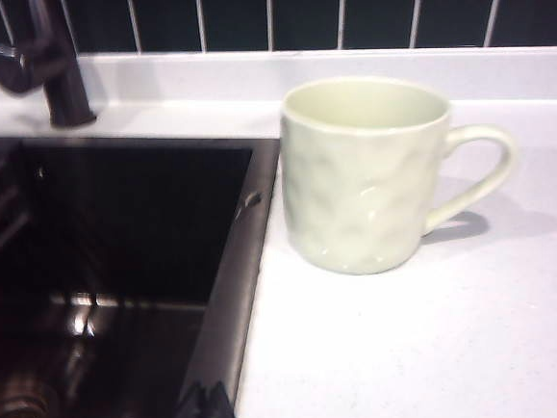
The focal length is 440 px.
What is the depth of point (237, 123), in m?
0.472
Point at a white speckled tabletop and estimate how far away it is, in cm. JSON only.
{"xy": [403, 366], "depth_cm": 20.5}
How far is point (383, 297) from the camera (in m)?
0.243
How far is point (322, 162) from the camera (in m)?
0.220
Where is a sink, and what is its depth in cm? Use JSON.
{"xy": [115, 242], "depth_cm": 47.9}
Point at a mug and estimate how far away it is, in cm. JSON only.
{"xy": [365, 173], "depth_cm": 21.6}
